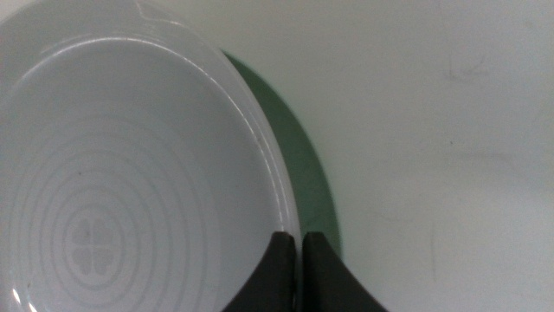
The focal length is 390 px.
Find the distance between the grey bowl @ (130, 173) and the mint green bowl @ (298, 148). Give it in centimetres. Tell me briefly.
Between the grey bowl @ (130, 173) and the mint green bowl @ (298, 148), the distance is 6.8 centimetres.

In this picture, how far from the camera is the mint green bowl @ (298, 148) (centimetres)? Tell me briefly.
In camera coordinates, the mint green bowl @ (298, 148) has a depth of 15.9 centimetres.

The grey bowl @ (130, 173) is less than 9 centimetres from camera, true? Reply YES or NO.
NO

